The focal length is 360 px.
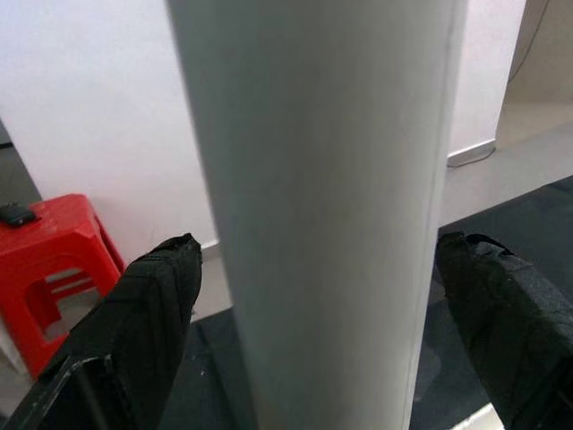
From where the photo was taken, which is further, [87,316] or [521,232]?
[521,232]

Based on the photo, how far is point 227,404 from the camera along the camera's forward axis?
228mm

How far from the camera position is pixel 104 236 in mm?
1095

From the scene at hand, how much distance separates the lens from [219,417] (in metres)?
0.221

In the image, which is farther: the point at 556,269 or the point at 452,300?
the point at 556,269

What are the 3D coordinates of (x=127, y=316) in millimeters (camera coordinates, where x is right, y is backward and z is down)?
(-30, -67, 20)

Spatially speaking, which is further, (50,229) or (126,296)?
(50,229)

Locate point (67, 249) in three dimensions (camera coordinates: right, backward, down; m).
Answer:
(-0.553, -0.902, 0.099)

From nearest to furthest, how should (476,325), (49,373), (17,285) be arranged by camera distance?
(49,373)
(476,325)
(17,285)

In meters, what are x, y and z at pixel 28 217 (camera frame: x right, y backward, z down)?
(-0.679, -0.939, 0.019)

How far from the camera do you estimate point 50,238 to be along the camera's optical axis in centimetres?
88.0

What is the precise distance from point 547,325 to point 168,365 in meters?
0.074

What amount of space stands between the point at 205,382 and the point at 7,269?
0.875m

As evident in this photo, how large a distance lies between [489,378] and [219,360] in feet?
0.708

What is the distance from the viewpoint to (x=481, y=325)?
79 millimetres

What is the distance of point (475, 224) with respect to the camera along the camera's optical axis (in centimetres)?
37.9

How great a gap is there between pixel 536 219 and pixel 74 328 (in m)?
0.432

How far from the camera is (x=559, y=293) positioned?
7.0 centimetres

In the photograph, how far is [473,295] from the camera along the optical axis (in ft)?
0.268

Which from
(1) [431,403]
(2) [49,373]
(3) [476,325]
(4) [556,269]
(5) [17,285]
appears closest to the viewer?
(2) [49,373]

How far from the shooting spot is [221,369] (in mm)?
251

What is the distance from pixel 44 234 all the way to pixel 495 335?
105.1 cm

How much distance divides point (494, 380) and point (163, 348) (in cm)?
7.0
